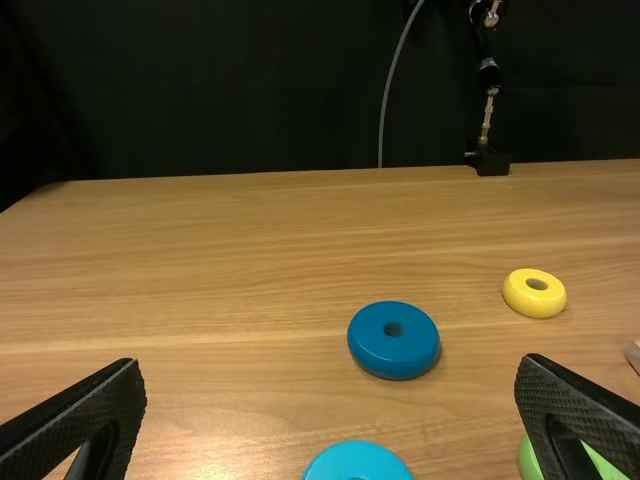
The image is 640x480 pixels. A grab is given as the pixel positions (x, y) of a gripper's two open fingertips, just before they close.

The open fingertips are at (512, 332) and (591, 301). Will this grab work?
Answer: No

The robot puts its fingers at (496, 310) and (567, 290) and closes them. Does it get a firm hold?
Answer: Yes

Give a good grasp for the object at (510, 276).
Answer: [[489, 285], [578, 314]]

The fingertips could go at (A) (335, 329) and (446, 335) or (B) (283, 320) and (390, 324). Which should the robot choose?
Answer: A

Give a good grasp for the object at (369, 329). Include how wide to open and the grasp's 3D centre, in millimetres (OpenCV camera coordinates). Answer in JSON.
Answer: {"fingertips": [[334, 337], [452, 353]], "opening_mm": 87, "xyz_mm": [51, 80, 290]}

